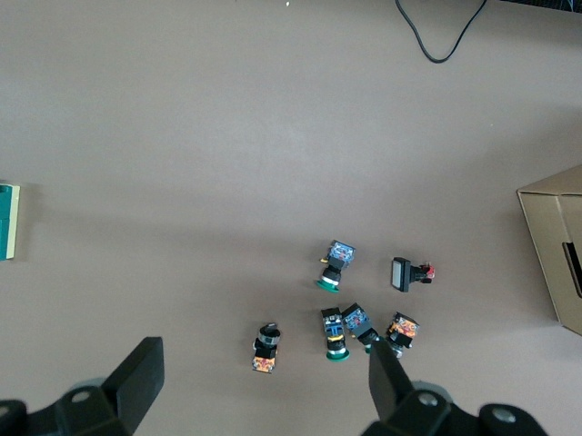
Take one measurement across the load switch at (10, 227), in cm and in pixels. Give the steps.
Physical span ≈ 12.4 cm
Opposite edges: (10, 184), (10, 259)
Span in pixels = 259 - 184 = 75 px
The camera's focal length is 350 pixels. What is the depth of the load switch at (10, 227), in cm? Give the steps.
Distance from the camera = focal length * physical span / span in pixels = 350 * 12.4 / 75 = 57.9 cm
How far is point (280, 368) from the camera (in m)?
0.601
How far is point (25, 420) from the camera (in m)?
0.102
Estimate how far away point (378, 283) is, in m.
0.587
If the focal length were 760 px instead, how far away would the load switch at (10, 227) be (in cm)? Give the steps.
Distance from the camera = focal length * physical span / span in pixels = 760 * 12.4 / 75 = 125.7 cm
